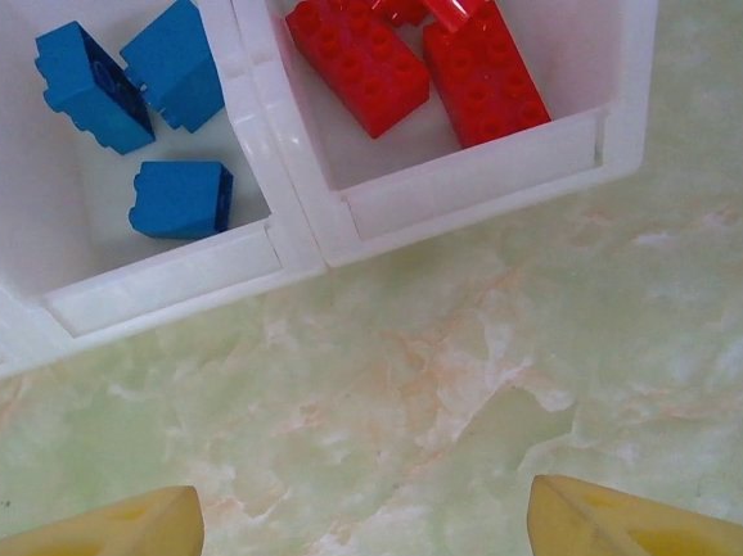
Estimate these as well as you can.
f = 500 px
If the arm must grab whichever item is horizontally nearer the left edge of the image, which does it take, the blue brick located at (x=169, y=58) or the red lego located at (x=349, y=45)?
Answer:
the blue brick
If the blue brick located at (x=169, y=58)'s image x-coordinate (increasing rightward) were mistakenly reported using the red lego located at (x=349, y=45)'s, would the value be too large or too small?
Answer:
too large
